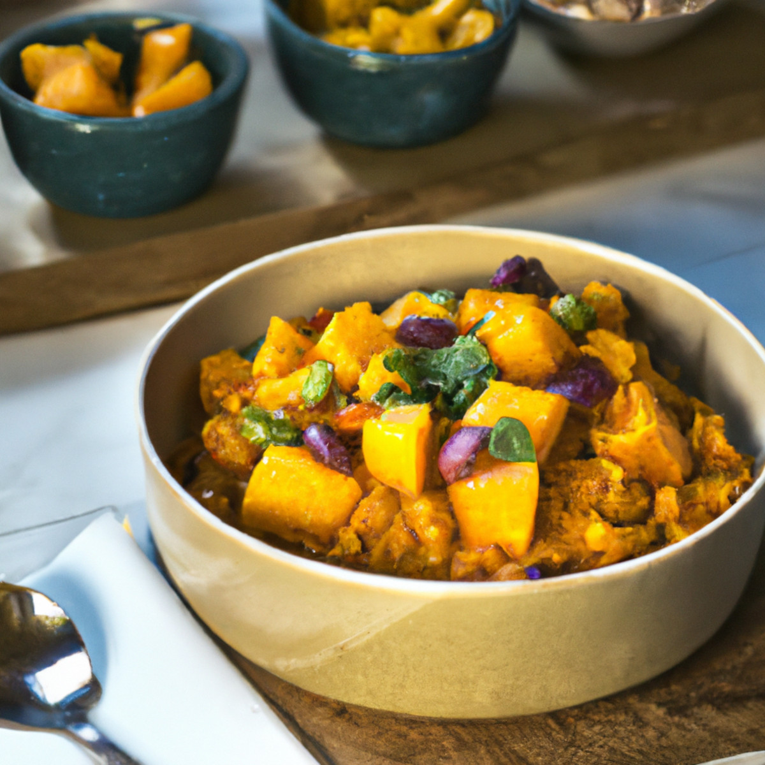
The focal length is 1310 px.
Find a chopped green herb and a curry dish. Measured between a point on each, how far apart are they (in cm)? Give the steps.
Chopped green herb: pixel (440, 375), depth ≈ 34.3 cm
Curry dish: pixel (458, 435), depth ≈ 31.9 cm
Offset across the image ≈ 1.5 cm
Depth offset = 34.3 - 31.9 = 2.4 cm
Distance = sqrt(offset across the image^2 + depth offset^2) = sqrt(1.5^2 + 2.4^2) = 2.8 cm
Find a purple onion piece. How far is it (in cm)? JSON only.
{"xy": [584, 382], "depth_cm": 34.4}
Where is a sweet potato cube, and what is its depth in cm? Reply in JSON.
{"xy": [298, 497], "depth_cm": 32.4}
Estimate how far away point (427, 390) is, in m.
0.343
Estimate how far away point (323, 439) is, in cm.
33.2
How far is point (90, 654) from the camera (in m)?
0.329
